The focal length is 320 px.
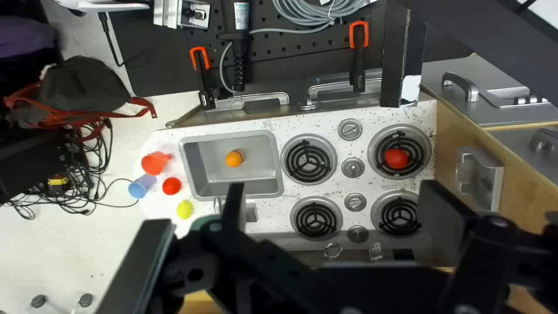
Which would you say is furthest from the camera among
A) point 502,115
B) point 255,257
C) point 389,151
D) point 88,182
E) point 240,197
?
point 88,182

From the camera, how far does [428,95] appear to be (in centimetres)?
70.3

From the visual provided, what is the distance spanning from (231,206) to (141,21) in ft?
2.203

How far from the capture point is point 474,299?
0.072 m

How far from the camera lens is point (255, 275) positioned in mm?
91

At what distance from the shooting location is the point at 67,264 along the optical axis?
2.059 m

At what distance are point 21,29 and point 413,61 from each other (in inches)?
60.10

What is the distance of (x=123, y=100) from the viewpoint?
149.0 centimetres

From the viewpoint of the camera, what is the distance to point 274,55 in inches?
24.25

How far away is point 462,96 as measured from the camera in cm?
64.4

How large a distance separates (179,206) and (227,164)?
18.0 centimetres

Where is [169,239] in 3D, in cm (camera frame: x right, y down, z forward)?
(-3.5, 2.6, 10.4)

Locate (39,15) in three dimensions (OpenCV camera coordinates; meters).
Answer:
(-1.029, -0.615, 1.374)

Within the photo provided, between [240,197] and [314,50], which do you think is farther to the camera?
[314,50]

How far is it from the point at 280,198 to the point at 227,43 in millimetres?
408

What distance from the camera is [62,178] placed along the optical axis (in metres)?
1.720

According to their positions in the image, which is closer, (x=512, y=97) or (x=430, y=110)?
(x=512, y=97)

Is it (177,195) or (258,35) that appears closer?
(258,35)

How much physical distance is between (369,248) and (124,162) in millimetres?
1344

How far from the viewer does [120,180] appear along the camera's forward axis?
1708mm

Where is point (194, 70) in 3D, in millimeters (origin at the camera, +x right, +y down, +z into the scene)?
(-179, -187, 681)

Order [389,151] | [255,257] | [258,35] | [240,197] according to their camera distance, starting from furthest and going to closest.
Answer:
[389,151] > [258,35] > [240,197] > [255,257]

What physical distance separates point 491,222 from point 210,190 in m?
0.847
